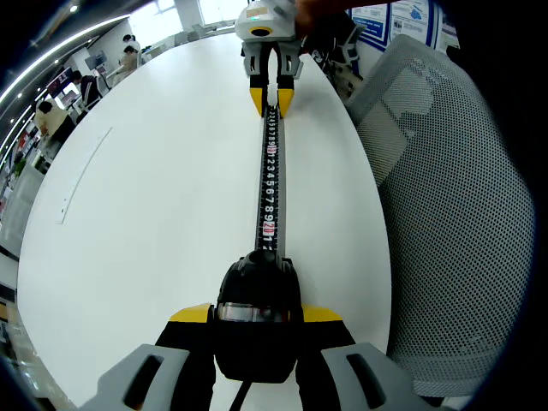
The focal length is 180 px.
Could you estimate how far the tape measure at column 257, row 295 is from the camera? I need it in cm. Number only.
8.3

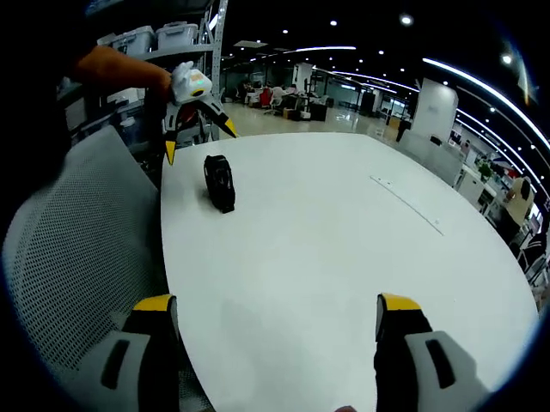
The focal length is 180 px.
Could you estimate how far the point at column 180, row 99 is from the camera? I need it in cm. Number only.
25.5

